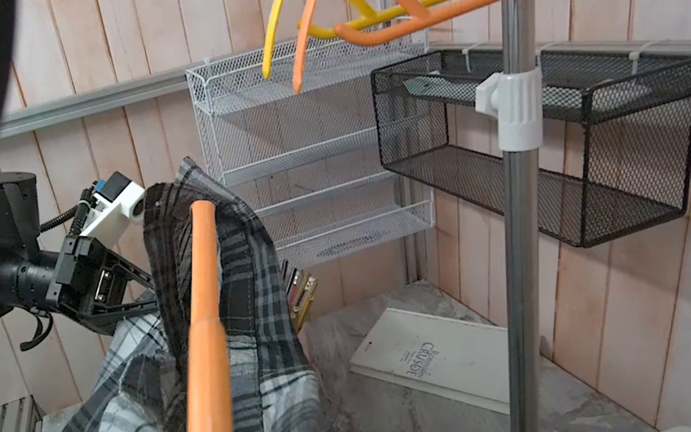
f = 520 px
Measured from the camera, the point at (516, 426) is 51.2 cm away.
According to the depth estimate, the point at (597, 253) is 73.1 cm from the camera.
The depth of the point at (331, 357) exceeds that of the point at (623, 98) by 31.7 cm.
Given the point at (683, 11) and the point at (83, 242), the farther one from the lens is the point at (683, 11).
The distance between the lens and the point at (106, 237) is 44.7 cm.
